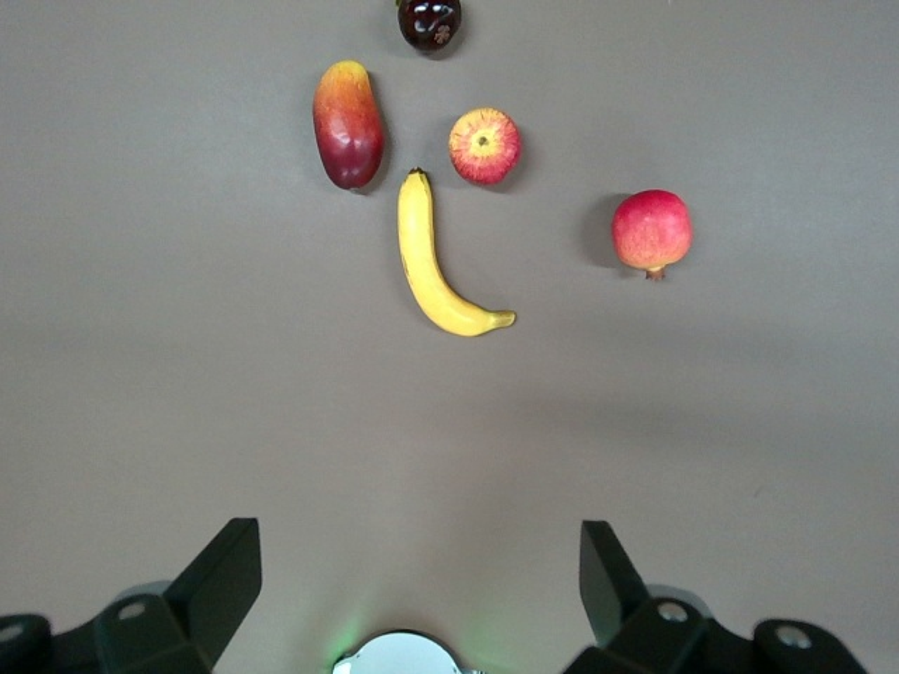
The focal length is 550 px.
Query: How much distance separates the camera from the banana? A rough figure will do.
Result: 58 cm
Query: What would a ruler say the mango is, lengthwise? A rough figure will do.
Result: 12 cm
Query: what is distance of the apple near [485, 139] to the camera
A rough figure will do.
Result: 51 cm
